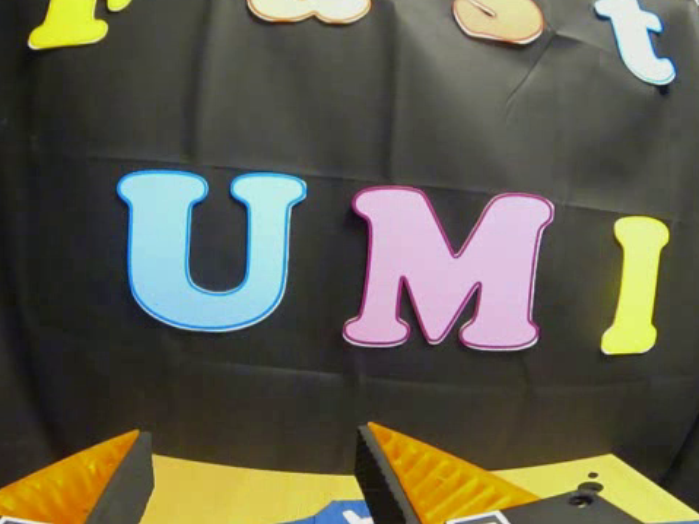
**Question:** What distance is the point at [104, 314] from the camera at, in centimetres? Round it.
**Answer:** ~79 cm

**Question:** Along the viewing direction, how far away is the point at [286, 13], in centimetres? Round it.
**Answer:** ~78 cm

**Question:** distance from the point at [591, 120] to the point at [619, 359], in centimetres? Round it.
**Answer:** ~55 cm

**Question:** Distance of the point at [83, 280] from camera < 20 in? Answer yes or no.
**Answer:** no

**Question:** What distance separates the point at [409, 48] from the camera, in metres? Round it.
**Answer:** ~0.79 m

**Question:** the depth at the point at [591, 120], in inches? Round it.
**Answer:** ~32 in

